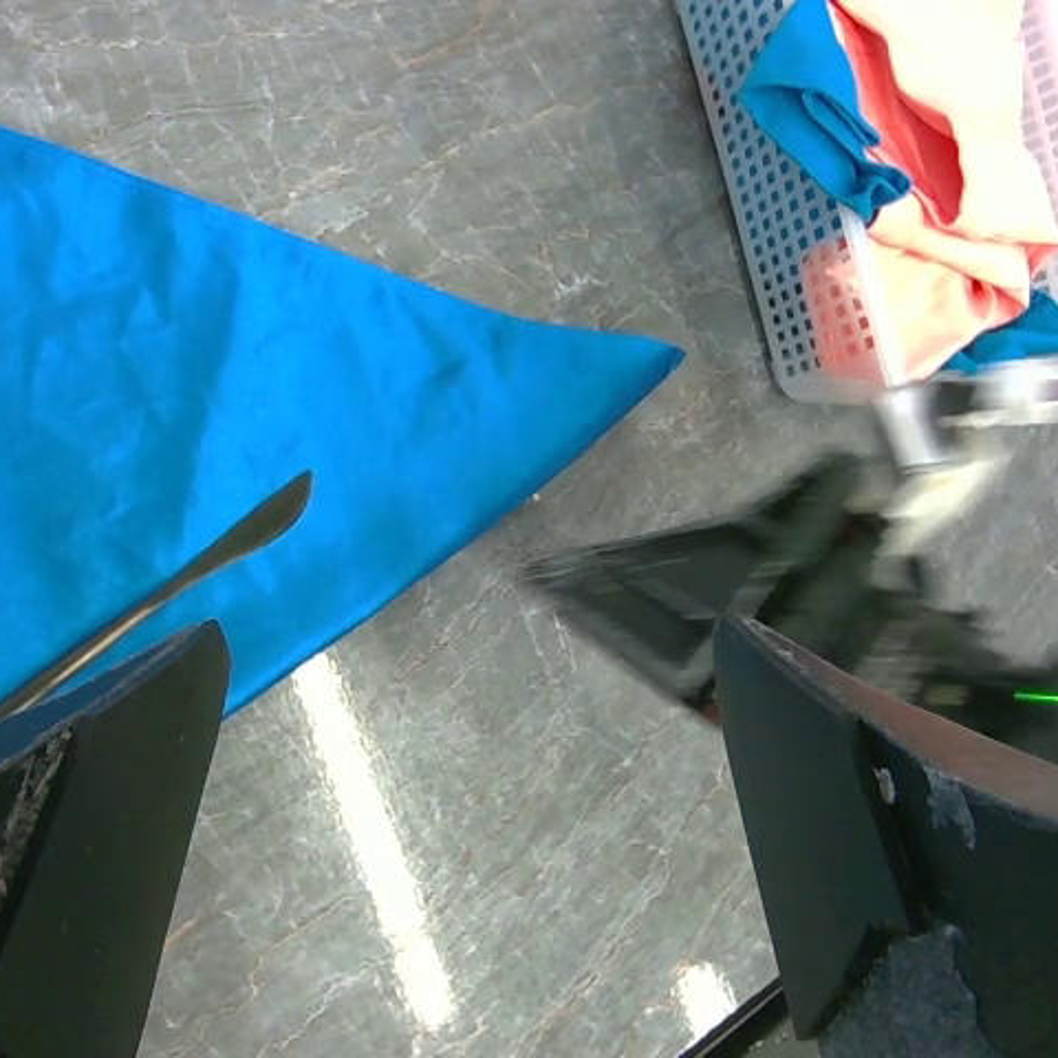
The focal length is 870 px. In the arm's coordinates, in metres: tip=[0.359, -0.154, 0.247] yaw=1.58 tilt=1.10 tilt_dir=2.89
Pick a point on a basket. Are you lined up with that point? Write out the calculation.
Basket: pixel (785, 214)
Where the gripper would land, going straight down: (217, 660)
Gap right in the image ≈ 0.284 m
Gap up in the image ≈ 0.241 m
Image right, in the arm's axes = (cos(yaw), sin(yaw)) = (cos(1.58), sin(1.58)) = (-0.009, 1.000)
Image up, in the arm's axes = (-sin(yaw), cos(yaw)) = (-1.000, -0.009)
Move = gap right × image right + gap up × image up = 0.284 × (-0.009, 1.000) + 0.241 × (-1.000, -0.009) = (-0.244, 0.282) m
Target = tip + move = (0.359, -0.154) + (-0.244, 0.282) = (0.115, 0.128) m
Distance to move = √((-0.244)² + 0.282²) = 0.373 m
Lined up (within 0.02 m)? 0.373 ≥ 0.02, so no
